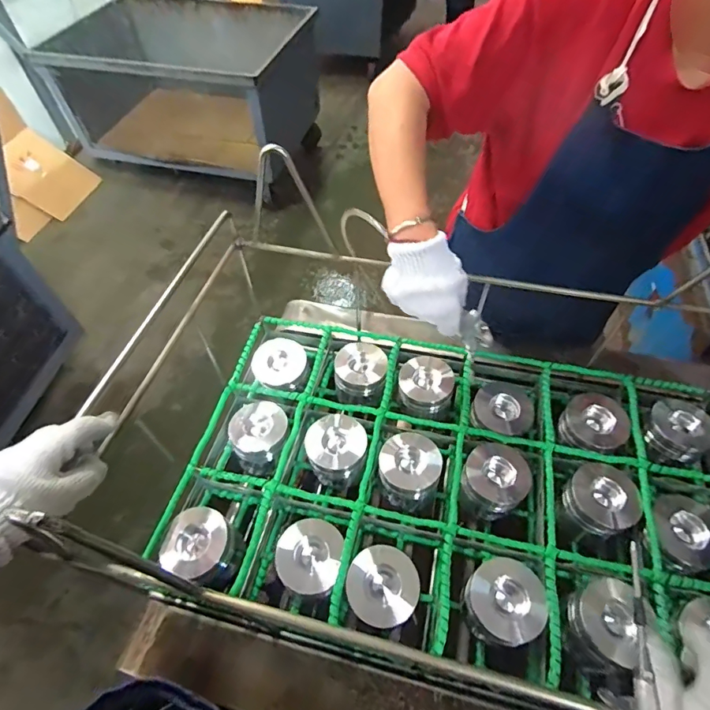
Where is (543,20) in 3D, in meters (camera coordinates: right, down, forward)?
(0.218, -0.385, 0.505)

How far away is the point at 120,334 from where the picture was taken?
1955 millimetres

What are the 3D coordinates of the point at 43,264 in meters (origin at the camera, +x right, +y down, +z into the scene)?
(-1.465, -0.425, 2.061)

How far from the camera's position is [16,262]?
1287 mm

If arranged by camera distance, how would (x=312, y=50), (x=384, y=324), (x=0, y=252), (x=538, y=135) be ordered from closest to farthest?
(x=538, y=135)
(x=384, y=324)
(x=0, y=252)
(x=312, y=50)

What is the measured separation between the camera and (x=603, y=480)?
64.4 centimetres

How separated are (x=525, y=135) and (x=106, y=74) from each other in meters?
2.28

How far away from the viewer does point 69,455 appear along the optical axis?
0.42 m

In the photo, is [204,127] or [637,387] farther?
[204,127]

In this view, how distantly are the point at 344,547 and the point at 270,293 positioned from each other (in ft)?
4.93

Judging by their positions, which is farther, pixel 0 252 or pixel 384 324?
pixel 0 252

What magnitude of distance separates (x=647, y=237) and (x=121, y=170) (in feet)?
8.60

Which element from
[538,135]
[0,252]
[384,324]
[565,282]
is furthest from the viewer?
[0,252]

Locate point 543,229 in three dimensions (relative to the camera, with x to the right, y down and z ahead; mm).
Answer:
(268, -178, 620)

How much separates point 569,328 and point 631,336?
65.4 cm

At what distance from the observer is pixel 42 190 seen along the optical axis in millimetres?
2235

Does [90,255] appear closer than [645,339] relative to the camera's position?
No

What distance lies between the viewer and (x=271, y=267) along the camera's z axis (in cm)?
191.3

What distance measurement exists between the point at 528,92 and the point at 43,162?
8.509 feet

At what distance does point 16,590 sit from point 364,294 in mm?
1563

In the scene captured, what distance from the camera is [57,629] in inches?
52.55

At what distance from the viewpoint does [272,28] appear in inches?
86.77

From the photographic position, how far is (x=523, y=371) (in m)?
0.76
